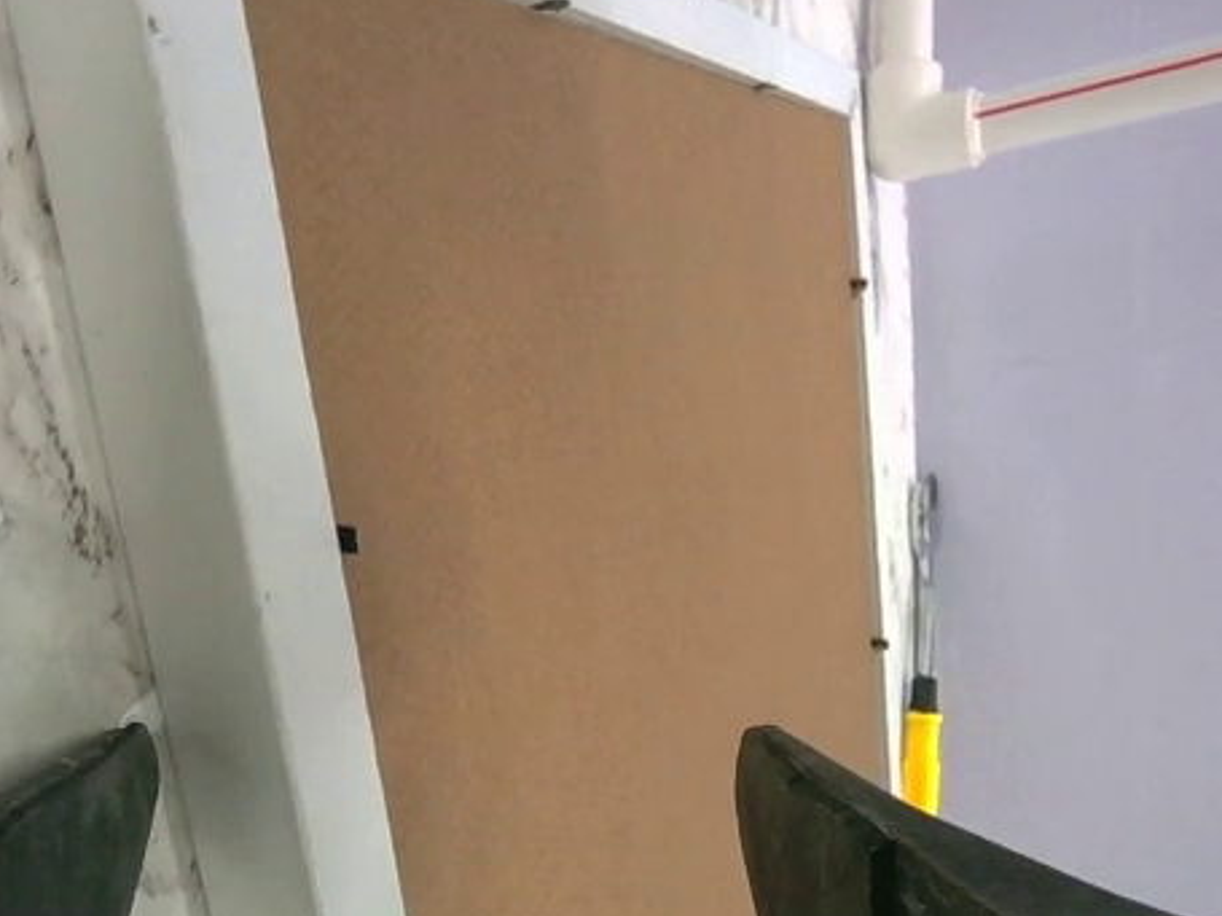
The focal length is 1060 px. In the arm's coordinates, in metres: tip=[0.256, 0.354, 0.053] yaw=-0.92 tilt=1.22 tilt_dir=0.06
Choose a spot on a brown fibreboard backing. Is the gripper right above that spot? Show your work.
Brown fibreboard backing: at (573, 245)
Spot straight below the gripper: (351, 747)
Gap right in the image ≈ 0.075 m
Gap up in the image ≈ 0.099 m
Image right, in the arm's axes = (cos(yaw), sin(yaw)) = (cos(-0.92), sin(-0.92)) = (0.606, -0.796)
Image up, in the arm's axes = (-sin(yaw), cos(yaw)) = (0.796, 0.606)
Move = gap right × image right + gap up × image up = 0.075 × (0.606, -0.796) + 0.099 × (0.796, 0.606) = (0.124, 0.000) m
Goal = tip + move = (0.256, 0.354) + (0.124, 0.000) = (0.380, 0.354) m
Distance to move = √(0.124² + 0.000²) = 0.124 m
Lined up (within 0.02 m)? 0.124 ≥ 0.02, so no
